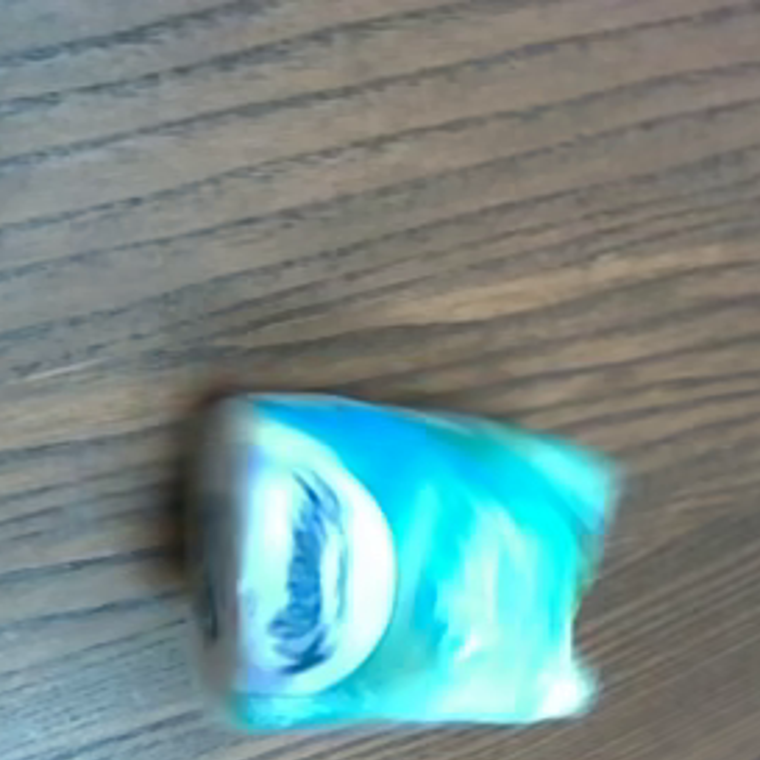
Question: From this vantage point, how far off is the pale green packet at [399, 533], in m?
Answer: 0.151 m.

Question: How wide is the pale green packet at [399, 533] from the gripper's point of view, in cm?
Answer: 7.8 cm

